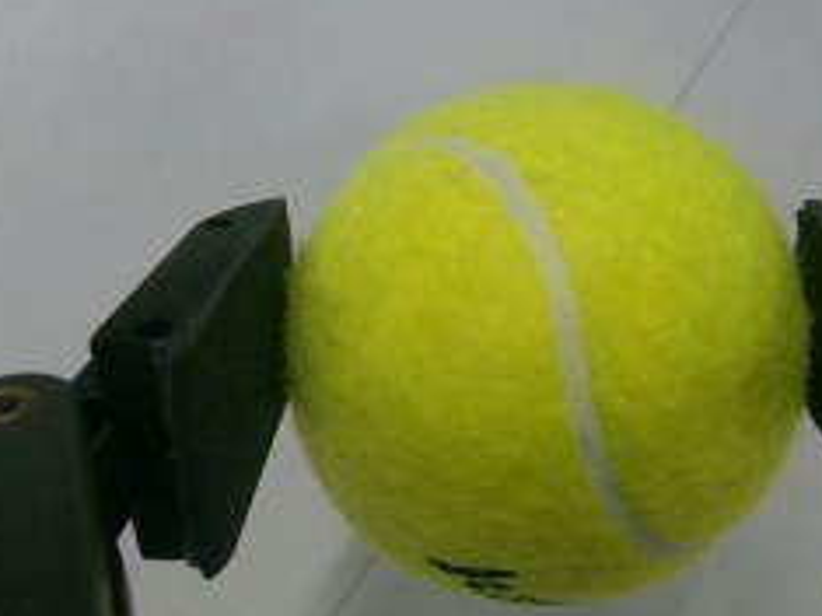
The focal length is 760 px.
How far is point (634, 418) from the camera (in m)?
0.066
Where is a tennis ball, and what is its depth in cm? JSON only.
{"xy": [547, 327], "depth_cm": 6.3}
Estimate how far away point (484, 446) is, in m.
0.065
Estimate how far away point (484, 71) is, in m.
0.204
